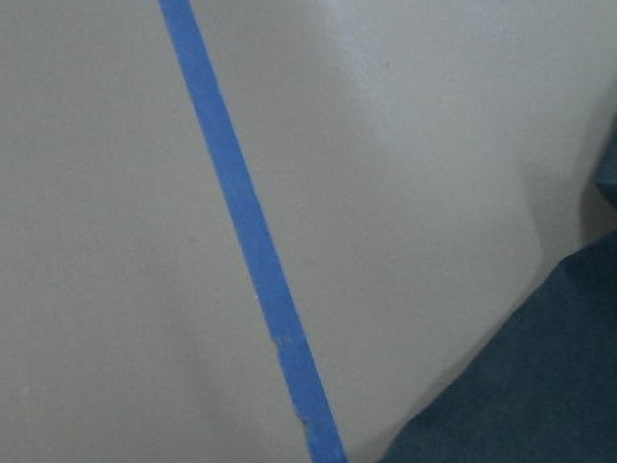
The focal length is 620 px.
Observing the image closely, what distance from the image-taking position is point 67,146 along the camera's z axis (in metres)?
0.192

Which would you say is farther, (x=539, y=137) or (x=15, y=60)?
(x=539, y=137)

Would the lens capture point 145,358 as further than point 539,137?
No

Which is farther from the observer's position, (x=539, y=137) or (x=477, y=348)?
(x=539, y=137)

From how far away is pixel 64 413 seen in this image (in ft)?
0.562

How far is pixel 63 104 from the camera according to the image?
196 millimetres

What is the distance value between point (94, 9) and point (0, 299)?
10.0cm

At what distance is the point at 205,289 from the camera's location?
0.614ft

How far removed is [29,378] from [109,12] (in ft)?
0.397

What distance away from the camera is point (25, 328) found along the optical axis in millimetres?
176

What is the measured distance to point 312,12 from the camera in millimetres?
220

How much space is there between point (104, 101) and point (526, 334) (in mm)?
155

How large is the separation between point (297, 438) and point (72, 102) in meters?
0.126

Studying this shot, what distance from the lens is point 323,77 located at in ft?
0.701

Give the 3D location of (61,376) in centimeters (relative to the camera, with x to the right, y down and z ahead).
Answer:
(-7.0, 4.1, 17.4)

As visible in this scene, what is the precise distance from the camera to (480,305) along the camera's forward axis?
20.2cm

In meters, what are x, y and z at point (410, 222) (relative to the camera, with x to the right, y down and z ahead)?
(0.034, -0.003, 0.205)

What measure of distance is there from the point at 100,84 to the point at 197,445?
117 millimetres

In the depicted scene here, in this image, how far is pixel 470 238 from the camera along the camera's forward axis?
0.680ft

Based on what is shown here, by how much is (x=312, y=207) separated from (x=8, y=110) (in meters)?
0.100

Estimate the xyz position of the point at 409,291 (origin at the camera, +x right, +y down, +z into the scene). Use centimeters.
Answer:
(3.2, 1.9, 19.8)
